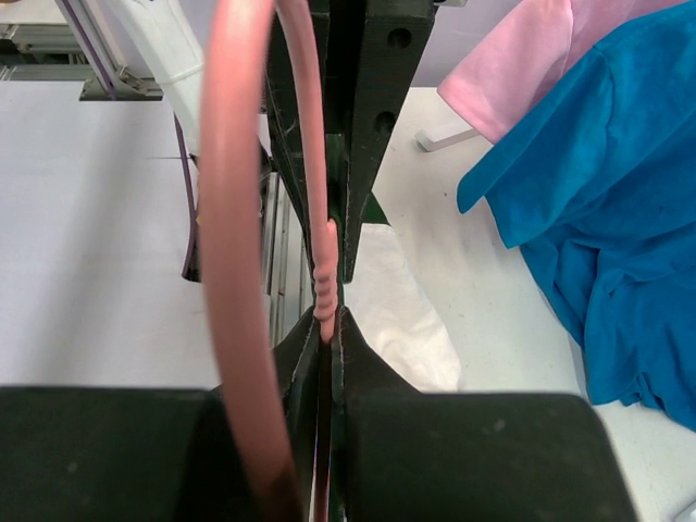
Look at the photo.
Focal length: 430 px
[request] Which of the spot at (x=197, y=336) or the spot at (x=601, y=156) is the shorter distance from the camera?
[reply] Pretty sure it's the spot at (x=601, y=156).
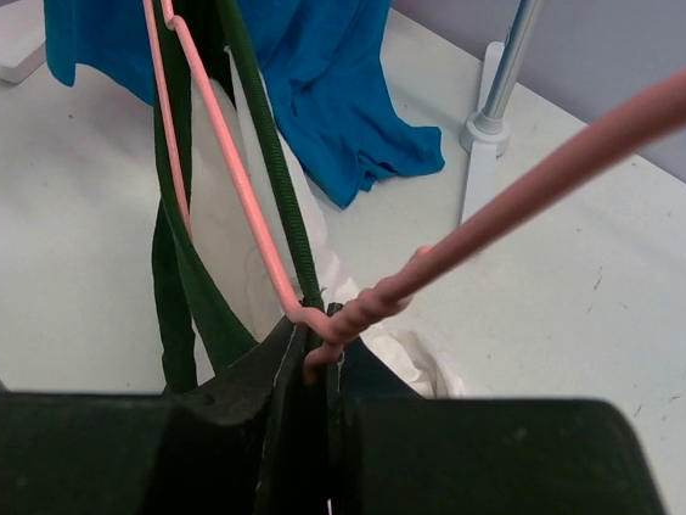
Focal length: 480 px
[request] Which of the spot at (x=352, y=246) or the spot at (x=401, y=332) is the shorter distance from the camera?
[reply] Pretty sure it's the spot at (x=401, y=332).
